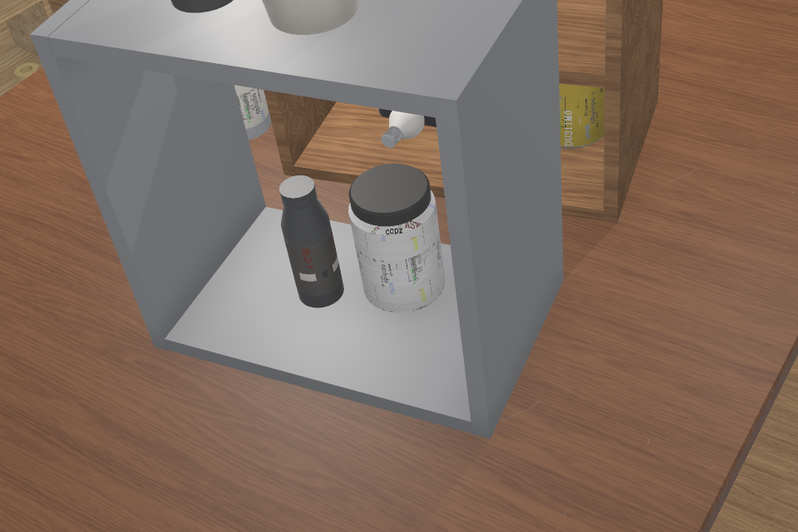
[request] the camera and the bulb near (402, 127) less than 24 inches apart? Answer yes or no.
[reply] No
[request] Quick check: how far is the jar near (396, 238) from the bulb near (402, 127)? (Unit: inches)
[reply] 10.2
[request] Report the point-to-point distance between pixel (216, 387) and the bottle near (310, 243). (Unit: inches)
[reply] 5.9
